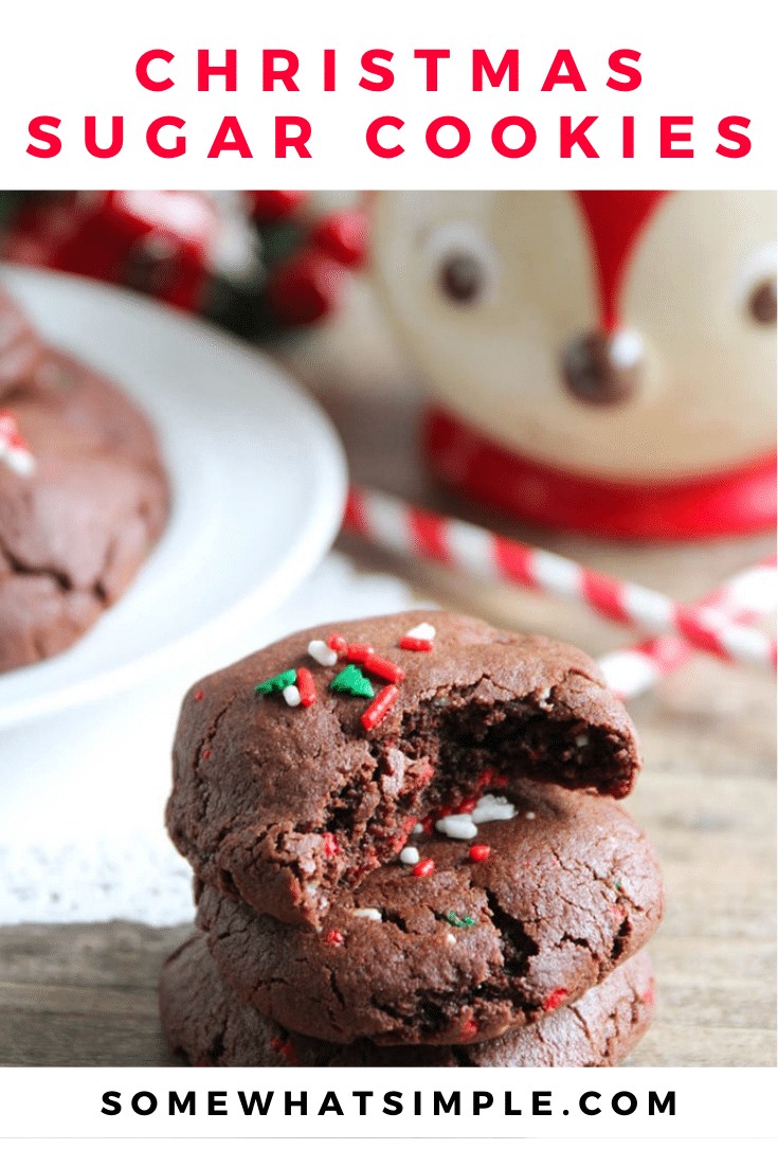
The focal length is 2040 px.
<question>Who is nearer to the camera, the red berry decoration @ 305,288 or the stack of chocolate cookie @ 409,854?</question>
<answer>Should be the stack of chocolate cookie.</answer>
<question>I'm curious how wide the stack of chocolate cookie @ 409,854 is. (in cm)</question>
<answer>Best guess: 6.4 cm.</answer>
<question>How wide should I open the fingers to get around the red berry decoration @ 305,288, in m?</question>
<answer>I'd say 0.015 m.</answer>
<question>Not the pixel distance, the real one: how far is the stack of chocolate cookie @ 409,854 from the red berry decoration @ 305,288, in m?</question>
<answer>Looks like 0.231 m.</answer>
